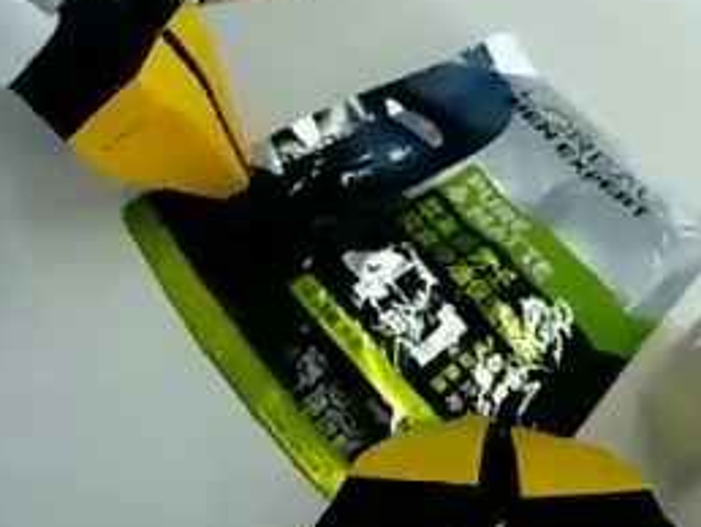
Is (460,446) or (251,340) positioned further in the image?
(251,340)

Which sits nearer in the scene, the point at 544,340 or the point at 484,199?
the point at 544,340

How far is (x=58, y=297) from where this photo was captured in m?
0.129

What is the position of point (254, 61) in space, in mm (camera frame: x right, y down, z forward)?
(-36, -67, 188)

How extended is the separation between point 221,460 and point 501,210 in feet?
0.341

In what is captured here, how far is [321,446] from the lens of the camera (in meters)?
0.120

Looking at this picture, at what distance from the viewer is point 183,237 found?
14.4 cm

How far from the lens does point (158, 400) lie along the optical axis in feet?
0.396

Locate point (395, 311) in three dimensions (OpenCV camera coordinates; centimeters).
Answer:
(1.1, 1.2, 13.9)

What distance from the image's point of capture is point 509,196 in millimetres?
167

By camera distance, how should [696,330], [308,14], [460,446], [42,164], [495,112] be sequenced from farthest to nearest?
[308,14] > [495,112] > [42,164] > [696,330] > [460,446]

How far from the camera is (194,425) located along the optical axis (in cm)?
11.9

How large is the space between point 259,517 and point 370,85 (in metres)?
0.142

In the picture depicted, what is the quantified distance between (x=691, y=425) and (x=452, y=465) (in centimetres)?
6.6

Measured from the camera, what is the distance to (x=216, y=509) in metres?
0.109

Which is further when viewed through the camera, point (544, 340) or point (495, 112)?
point (495, 112)

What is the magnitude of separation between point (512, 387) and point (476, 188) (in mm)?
63

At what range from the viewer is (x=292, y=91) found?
18.3cm

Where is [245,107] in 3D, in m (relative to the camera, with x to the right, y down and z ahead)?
(-0.034, -0.047, 0.175)

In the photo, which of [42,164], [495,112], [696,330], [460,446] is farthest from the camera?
[495,112]

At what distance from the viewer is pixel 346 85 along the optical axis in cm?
18.9

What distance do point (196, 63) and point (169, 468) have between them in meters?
0.093

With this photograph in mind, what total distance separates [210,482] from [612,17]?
289mm
